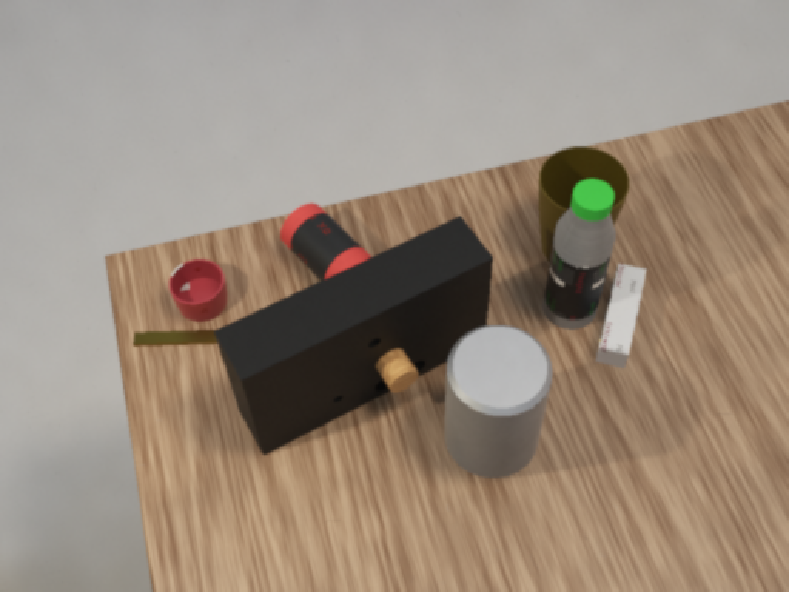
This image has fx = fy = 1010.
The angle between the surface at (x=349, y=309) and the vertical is 90 deg.
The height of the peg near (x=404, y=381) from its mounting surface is 22 millimetres.
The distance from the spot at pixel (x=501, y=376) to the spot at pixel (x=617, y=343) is 157 millimetres.
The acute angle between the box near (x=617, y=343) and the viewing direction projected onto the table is 19 deg.
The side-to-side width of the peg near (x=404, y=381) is 25 millimetres.
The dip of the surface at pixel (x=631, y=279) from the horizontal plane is 0 deg.
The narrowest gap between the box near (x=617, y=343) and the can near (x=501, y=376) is 75 millimetres.
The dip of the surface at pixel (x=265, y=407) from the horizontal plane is 90 deg.
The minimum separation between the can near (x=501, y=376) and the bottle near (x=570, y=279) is 83 millimetres.
